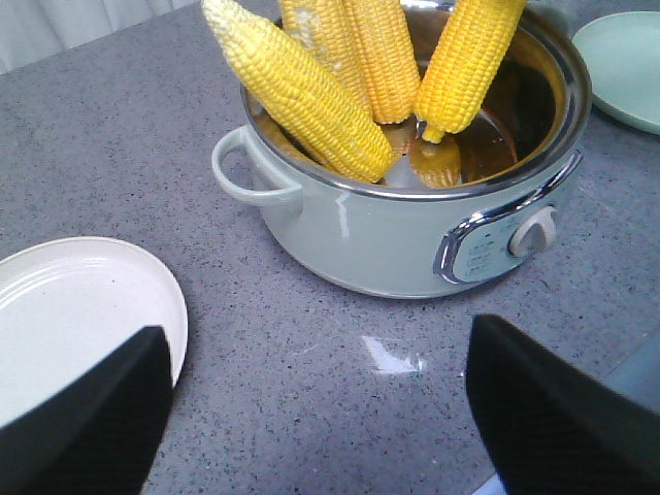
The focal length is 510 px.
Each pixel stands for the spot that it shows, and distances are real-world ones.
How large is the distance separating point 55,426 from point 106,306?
0.36 metres

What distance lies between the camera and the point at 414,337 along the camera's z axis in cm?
38.8

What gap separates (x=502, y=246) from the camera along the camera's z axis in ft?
1.08

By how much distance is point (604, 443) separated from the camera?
0.07 metres

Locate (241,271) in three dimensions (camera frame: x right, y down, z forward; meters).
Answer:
(-0.064, 0.039, 0.432)

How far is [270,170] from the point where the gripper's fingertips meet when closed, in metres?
0.22

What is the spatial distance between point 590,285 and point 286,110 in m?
0.28

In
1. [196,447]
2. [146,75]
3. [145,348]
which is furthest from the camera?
[146,75]

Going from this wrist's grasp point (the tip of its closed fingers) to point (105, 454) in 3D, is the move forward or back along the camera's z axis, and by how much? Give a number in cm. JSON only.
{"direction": "back", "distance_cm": 3.7}

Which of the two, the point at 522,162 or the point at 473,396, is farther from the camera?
the point at 522,162

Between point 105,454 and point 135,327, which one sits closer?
point 105,454

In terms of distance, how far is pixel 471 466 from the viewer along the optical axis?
33.3 cm

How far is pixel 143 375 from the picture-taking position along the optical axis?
3.88 inches

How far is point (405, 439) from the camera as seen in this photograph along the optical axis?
0.34 m

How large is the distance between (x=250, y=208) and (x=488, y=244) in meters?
0.23

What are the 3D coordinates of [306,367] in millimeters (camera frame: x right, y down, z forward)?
(-8, 105, 378)

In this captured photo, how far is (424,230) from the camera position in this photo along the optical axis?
1.024 ft

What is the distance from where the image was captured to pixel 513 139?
415mm

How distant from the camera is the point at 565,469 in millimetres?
78

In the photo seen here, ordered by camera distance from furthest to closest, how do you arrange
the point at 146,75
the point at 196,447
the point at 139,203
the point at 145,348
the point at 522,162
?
the point at 146,75 > the point at 139,203 > the point at 196,447 > the point at 522,162 > the point at 145,348

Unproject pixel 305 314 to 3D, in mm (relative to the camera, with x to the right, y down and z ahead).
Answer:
(-9, 70, 405)

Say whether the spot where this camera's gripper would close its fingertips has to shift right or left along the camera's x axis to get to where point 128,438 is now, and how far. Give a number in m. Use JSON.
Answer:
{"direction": "left", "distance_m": 0.034}

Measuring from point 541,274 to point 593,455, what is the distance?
373 millimetres

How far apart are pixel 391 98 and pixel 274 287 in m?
0.18

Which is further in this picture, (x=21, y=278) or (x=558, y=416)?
(x=21, y=278)

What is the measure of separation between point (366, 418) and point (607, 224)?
0.27 metres

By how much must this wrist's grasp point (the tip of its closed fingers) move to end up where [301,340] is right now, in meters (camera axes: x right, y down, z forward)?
(-0.012, 0.058, 0.271)
